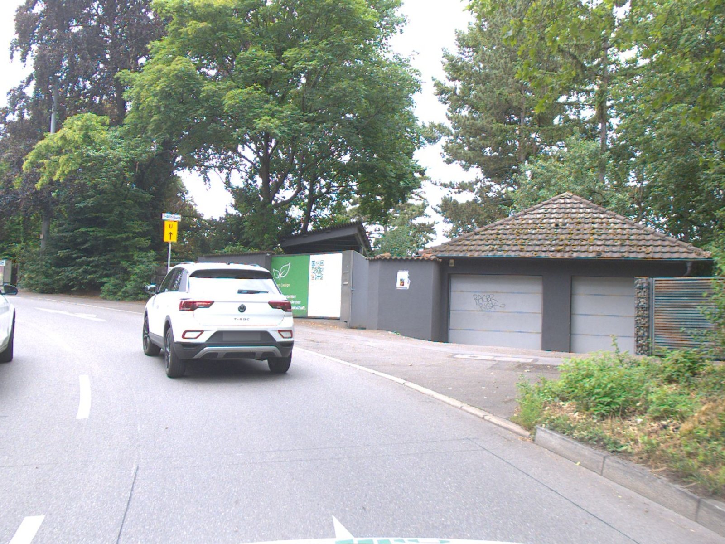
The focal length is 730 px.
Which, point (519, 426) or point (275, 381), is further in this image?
point (275, 381)

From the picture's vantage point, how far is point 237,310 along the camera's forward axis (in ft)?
31.0

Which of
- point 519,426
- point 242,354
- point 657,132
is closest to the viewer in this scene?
point 519,426

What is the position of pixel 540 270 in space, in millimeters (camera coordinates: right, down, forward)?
(4688, -24, 19319)

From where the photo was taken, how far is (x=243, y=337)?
31.2 ft

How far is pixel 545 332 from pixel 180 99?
13.3 metres

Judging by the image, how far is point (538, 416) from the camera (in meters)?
6.89

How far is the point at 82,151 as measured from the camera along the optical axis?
2840 centimetres

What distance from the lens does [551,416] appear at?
267 inches

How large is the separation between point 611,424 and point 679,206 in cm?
1931

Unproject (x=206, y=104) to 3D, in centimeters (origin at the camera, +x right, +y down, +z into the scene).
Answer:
(-463, -475, 2162)

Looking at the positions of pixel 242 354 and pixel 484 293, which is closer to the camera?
pixel 242 354

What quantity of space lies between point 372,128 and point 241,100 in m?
6.41

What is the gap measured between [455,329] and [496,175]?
14606 millimetres

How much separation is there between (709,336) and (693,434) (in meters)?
3.07

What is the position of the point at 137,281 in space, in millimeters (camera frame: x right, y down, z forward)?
(-9157, 361, 29763)

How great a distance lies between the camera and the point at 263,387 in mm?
9552

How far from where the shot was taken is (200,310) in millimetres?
9379

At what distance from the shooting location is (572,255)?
1879cm

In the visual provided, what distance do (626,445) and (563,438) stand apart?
718mm

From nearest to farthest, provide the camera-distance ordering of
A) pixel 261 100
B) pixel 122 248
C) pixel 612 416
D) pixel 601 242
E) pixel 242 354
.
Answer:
pixel 612 416
pixel 242 354
pixel 601 242
pixel 261 100
pixel 122 248

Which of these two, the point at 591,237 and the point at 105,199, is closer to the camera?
the point at 591,237

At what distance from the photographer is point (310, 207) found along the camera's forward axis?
30492 millimetres
